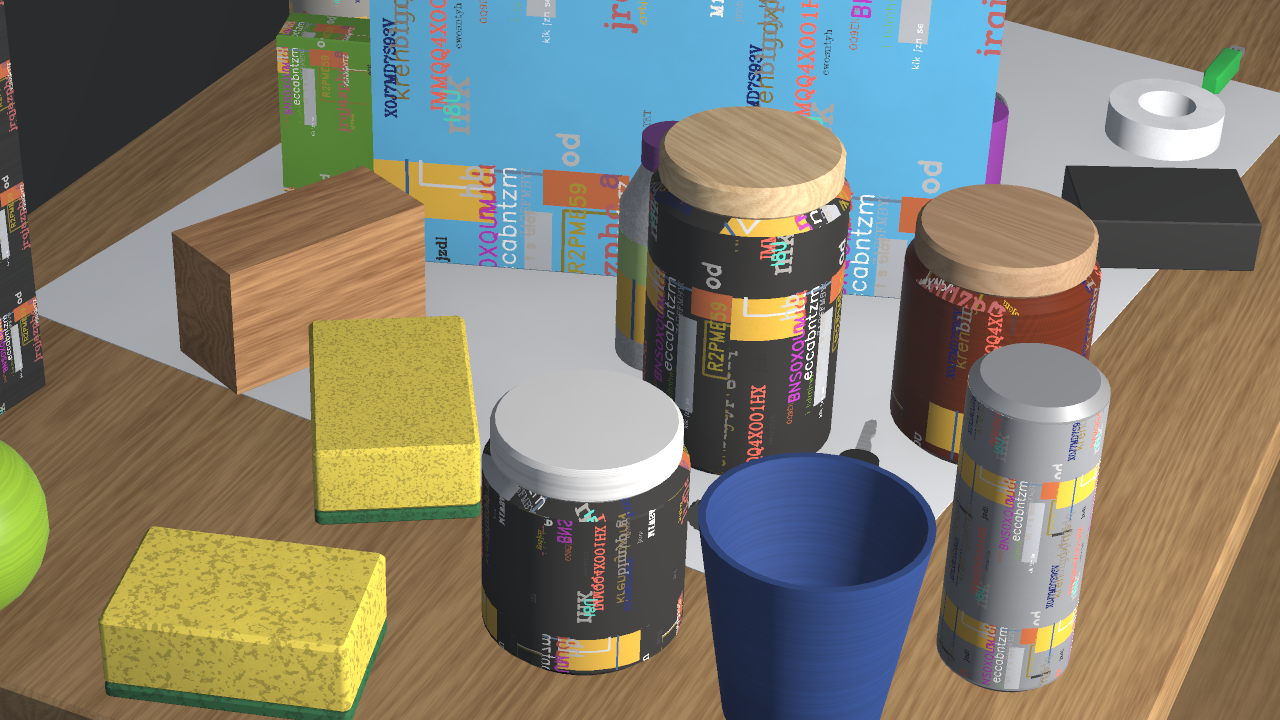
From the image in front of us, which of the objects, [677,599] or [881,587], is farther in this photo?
[677,599]

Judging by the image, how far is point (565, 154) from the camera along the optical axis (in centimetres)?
122.6

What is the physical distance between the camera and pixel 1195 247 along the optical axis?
1277 mm

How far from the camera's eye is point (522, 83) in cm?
120.8

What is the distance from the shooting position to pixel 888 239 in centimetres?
123.3

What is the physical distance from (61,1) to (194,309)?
50.7cm

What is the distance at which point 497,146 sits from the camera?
122.7cm

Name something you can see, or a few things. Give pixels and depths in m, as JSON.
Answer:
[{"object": "sponge", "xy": [393, 420], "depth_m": 1.077}]

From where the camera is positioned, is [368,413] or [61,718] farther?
[368,413]

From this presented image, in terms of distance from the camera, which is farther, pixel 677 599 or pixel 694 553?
pixel 694 553

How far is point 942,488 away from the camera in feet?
3.652

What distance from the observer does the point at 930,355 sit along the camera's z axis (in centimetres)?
110.4

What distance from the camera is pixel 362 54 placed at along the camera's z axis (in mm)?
1275

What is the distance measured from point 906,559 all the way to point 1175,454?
0.765ft

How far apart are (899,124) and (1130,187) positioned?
16.4 centimetres

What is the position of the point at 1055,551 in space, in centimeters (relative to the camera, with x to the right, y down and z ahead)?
(15.7, 7.2, 95.7)

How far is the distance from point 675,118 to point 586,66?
0.049 metres

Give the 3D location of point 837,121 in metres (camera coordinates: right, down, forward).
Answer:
(0.094, -0.113, 1.202)
